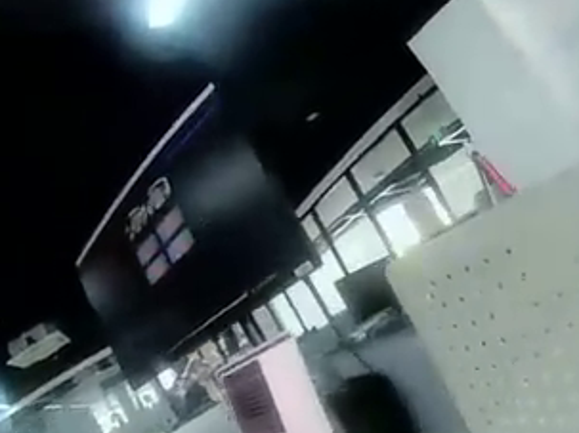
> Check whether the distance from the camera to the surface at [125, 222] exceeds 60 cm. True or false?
True.
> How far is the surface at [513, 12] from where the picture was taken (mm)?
Approx. 2323 mm.
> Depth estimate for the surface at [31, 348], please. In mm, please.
Approx. 4539 mm.
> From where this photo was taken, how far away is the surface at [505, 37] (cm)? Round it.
Approx. 224 cm.
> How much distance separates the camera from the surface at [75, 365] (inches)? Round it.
Approx. 212 in.
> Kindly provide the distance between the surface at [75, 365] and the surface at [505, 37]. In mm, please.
Approx. 6600 mm.
